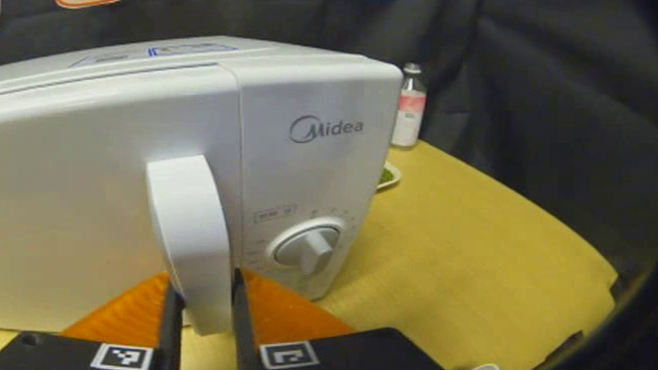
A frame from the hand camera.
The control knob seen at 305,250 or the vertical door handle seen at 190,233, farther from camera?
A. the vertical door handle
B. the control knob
B
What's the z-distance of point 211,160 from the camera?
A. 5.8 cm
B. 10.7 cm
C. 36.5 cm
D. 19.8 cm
B
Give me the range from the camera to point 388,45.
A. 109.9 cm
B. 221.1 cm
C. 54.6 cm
C
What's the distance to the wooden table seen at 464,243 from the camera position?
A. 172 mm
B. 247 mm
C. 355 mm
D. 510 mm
C
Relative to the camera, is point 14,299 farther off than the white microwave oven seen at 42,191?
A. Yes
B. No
A
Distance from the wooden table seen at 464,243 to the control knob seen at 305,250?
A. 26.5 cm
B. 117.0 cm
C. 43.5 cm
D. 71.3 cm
A
